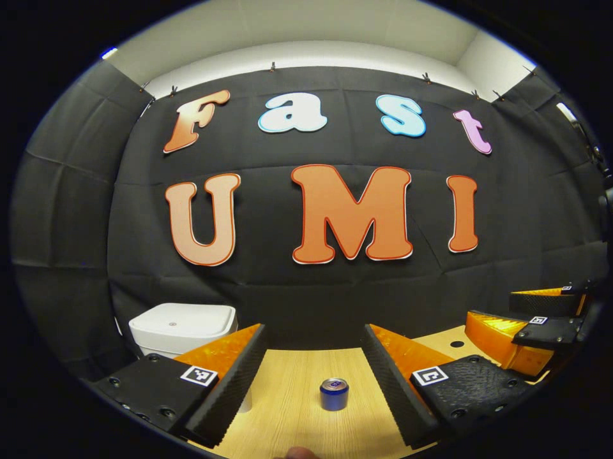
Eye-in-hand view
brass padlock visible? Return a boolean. false
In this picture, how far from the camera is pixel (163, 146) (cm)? 68.1 cm
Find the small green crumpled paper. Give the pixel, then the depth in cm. no small green crumpled paper in view
